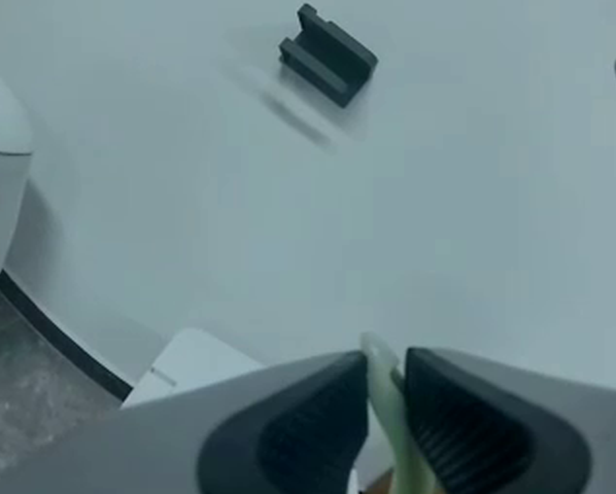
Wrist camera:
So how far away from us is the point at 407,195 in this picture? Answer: 23.3 in
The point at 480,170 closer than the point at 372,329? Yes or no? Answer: Yes
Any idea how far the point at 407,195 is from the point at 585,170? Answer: 20.0 in
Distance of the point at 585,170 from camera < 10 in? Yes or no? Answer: No
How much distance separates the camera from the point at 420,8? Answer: 18.7 in
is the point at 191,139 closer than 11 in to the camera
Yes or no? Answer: No
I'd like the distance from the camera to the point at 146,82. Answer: 22.9 in
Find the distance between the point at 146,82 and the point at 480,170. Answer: 30.8 in
